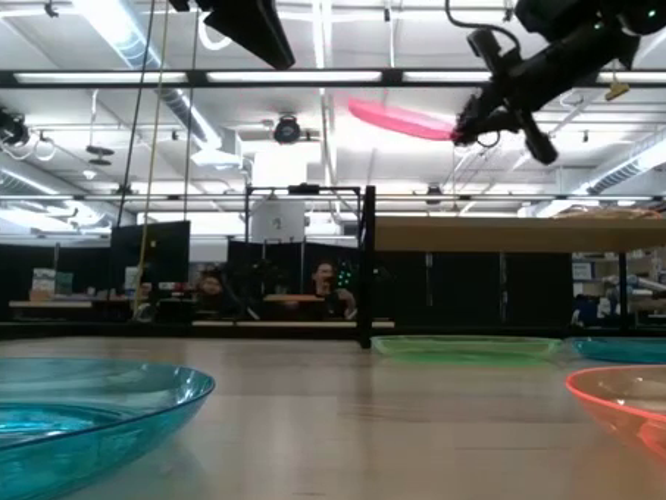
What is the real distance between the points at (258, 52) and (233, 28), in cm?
2.8
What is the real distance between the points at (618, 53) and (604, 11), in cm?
5.6
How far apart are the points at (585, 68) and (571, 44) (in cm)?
3.2
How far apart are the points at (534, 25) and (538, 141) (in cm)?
15.1
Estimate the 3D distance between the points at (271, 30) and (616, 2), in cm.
38.6
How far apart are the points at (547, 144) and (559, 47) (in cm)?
10.8
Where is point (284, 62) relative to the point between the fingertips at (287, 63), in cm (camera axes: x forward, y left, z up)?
-1.6, 0.1, -0.6
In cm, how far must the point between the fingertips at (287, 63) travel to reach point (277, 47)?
2.6
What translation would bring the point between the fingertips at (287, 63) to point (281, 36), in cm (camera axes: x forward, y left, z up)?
0.3, 0.6, 2.8
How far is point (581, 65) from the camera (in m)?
0.547
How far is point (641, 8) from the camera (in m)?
0.504
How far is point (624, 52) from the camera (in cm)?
53.3
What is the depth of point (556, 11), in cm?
56.4
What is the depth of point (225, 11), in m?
0.411
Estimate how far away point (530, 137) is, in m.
0.602
